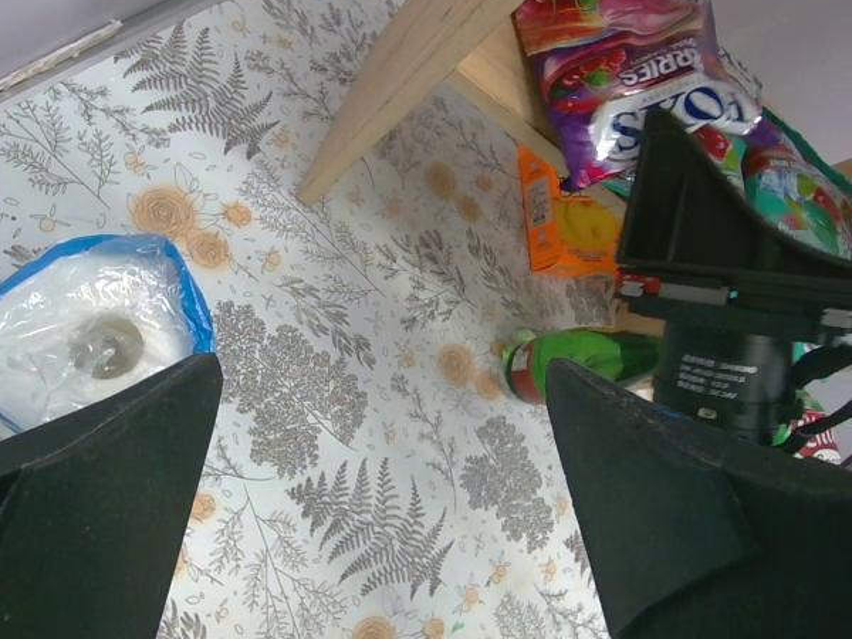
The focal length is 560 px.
1. To extend this photo's scene beyond the green bottle at pixel column 619, row 355, continuing away from the gripper, should I add canvas on the left or right edge?
Right.
2. Turned upside down by a half turn, would the image show the magenta candy bag at pixel column 616, row 31 in its right half?
No.
